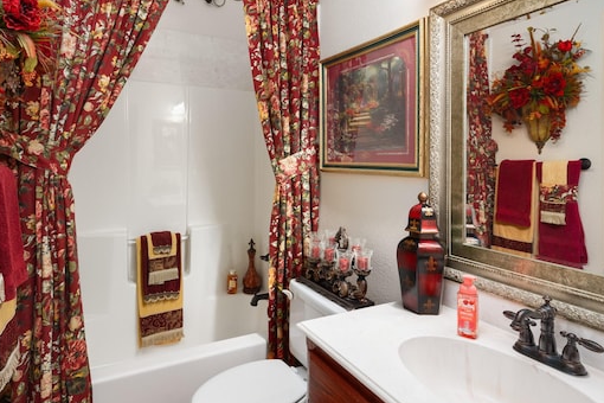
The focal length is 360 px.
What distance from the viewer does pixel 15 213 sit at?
4.07 ft

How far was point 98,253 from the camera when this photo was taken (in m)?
2.16

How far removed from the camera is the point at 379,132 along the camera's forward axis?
1626 millimetres

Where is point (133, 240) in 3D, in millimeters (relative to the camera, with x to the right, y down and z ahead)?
(-1082, 244, 2283)

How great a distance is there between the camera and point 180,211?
244 centimetres

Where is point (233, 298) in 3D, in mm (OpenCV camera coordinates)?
(-498, 696, 2633)

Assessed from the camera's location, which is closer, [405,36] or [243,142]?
[405,36]

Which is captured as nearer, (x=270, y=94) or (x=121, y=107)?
(x=270, y=94)

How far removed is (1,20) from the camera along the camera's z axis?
0.96 m

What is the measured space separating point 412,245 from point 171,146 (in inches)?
68.5

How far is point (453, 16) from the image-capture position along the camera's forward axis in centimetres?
128

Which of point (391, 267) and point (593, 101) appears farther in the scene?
point (391, 267)

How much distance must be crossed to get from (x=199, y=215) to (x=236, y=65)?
1.11 m

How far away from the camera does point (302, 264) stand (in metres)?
2.01

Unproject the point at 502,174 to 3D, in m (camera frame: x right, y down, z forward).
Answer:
(0.62, -0.08, 1.16)

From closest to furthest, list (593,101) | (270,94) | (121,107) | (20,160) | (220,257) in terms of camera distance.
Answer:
(593,101), (20,160), (270,94), (121,107), (220,257)

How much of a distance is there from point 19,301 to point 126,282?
2.84 feet

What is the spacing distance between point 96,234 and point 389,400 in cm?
198

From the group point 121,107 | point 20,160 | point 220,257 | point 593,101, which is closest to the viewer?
point 593,101

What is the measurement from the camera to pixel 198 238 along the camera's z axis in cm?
251

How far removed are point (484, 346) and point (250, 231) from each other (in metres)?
1.93

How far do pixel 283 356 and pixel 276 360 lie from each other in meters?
0.29

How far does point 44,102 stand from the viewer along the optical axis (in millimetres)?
1419
